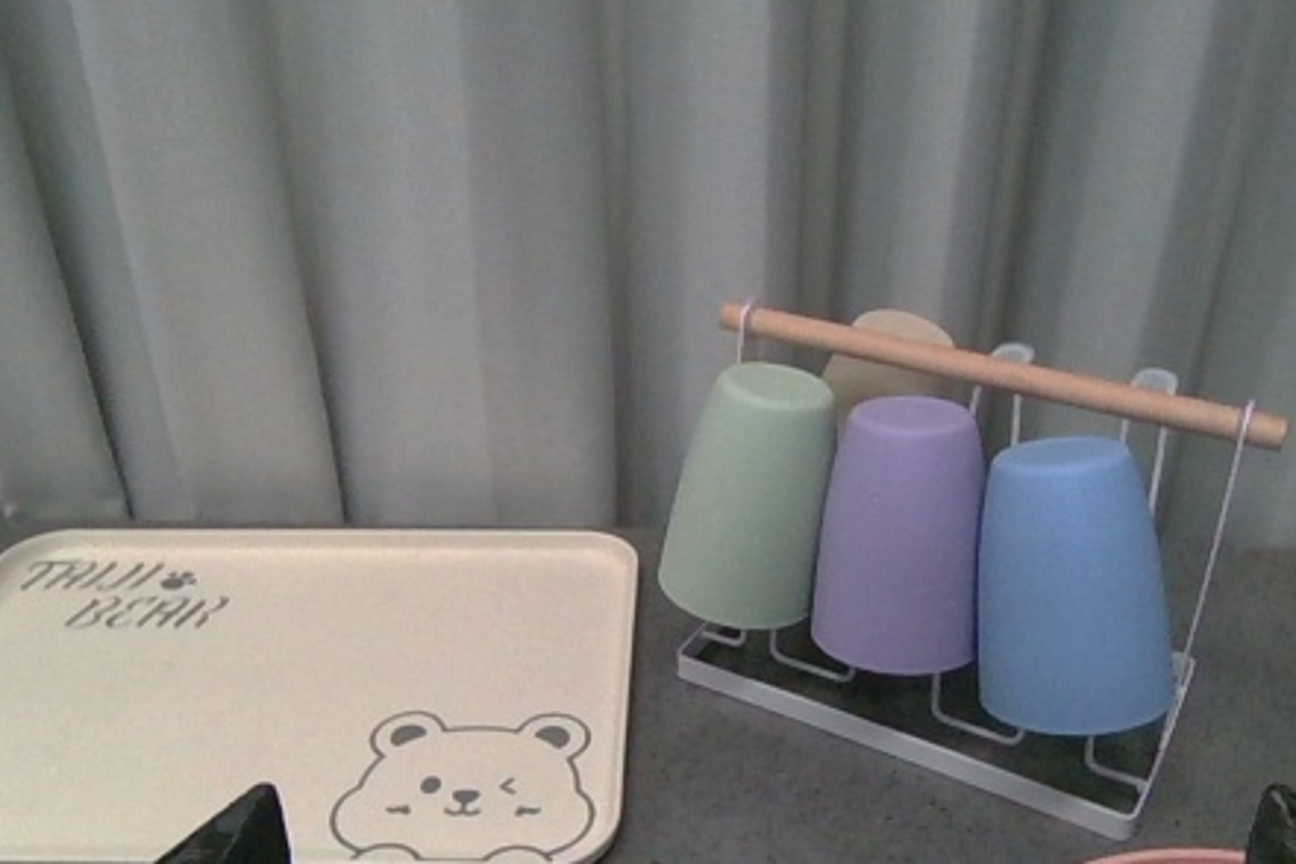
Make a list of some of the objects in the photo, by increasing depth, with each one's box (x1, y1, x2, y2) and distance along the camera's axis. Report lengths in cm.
1. blue cup: [979, 438, 1173, 735]; 45.8 cm
2. purple cup: [811, 397, 984, 676]; 49.7 cm
3. cup drying rack: [676, 303, 1287, 840]; 52.4 cm
4. green cup: [658, 361, 835, 629]; 52.6 cm
5. beige cup: [823, 309, 955, 429]; 55.1 cm

